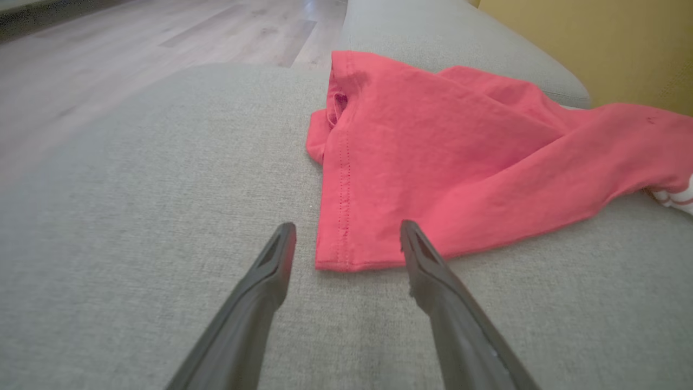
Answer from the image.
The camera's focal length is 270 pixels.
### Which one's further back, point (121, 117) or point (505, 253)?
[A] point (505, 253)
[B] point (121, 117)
B

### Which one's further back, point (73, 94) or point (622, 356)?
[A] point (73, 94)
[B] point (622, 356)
A

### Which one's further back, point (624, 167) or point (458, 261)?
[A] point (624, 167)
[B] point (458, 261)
A

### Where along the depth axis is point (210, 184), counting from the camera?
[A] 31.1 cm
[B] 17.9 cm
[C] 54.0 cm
B

